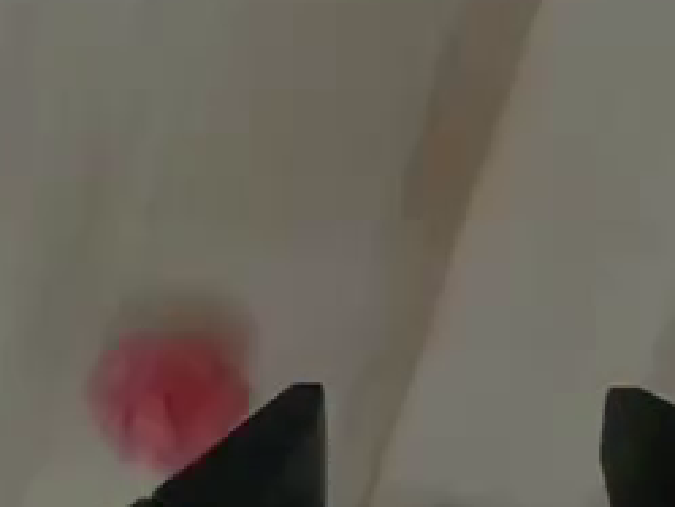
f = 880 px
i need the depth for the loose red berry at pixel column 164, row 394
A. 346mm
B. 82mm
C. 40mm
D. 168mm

D

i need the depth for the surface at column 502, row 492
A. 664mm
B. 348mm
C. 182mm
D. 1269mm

C

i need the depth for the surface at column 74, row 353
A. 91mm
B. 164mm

B

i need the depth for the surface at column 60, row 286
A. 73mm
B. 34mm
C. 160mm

C

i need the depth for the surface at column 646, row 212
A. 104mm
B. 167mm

B

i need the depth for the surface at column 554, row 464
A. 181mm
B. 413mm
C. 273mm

A

